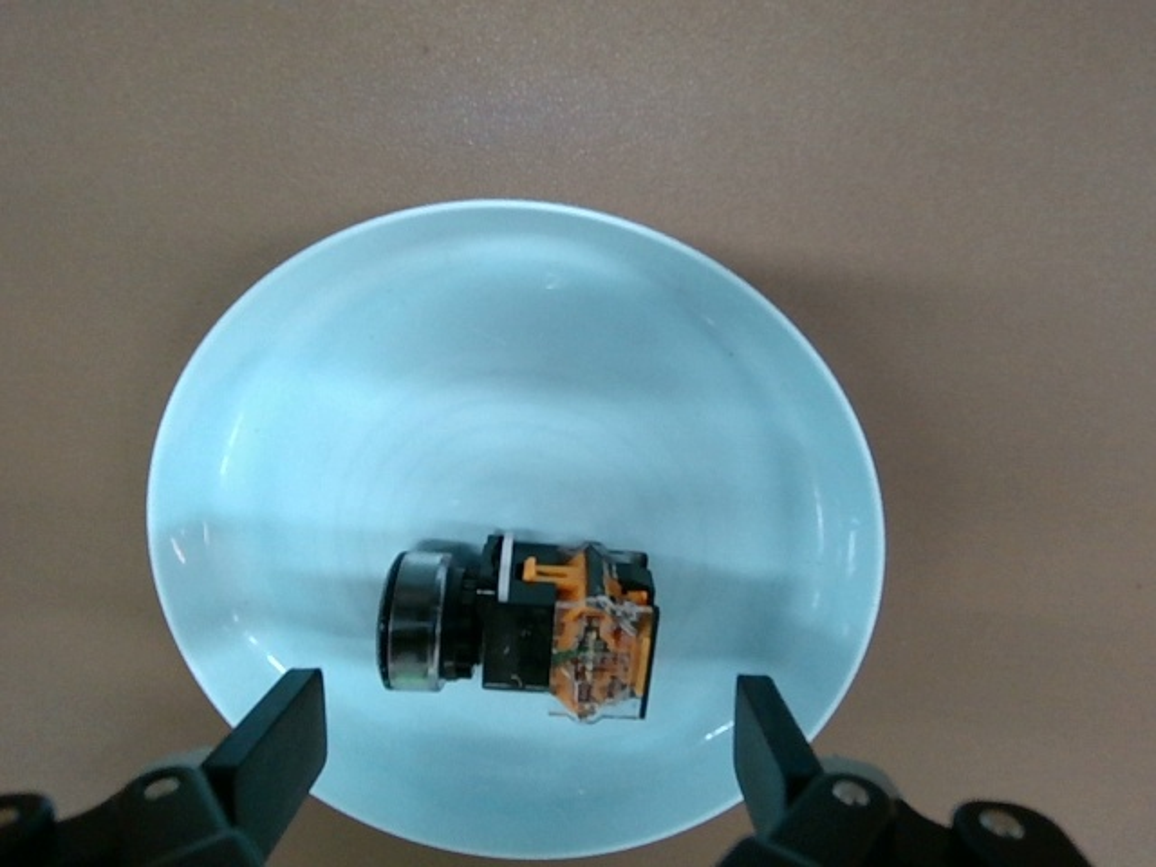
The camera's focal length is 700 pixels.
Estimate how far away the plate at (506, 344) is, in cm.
17.2
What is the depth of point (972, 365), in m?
0.174
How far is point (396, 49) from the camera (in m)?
0.156
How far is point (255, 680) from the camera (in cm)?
19.6
